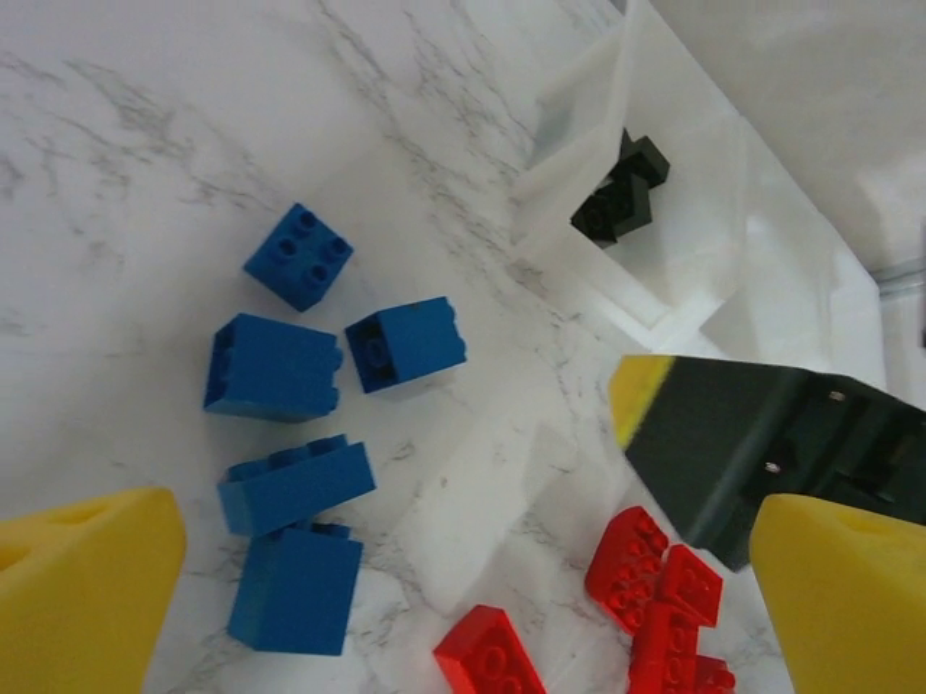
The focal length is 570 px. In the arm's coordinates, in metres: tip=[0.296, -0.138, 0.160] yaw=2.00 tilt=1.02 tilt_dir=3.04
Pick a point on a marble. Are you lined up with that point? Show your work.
Marble: pixel (165, 126)
Spot straight below the gripper: (218, 516)
Error right in the image ≈ -0.040 m
Error up in the image ≈ 0.151 m
Image right, in the arm's axes = (cos(yaw), sin(yaw)) = (cos(2.00), sin(2.00)) = (-0.416, 0.909)
Image up, in the arm's axes = (-sin(yaw), cos(yaw)) = (-0.909, -0.416)
Move = error right × image right + error up × image up = -0.040 × (-0.416, 0.909) + 0.151 × (-0.909, -0.416) = (-0.121, -0.099) m
Goal = tip + move = (0.296, -0.138) + (-0.121, -0.099) = (0.175, -0.237) m
Length of the move = √((-0.121)² + (-0.099)²) = 0.156 m
Lined up (within 0.02 m)? 0.156 ≥ 0.02, so no
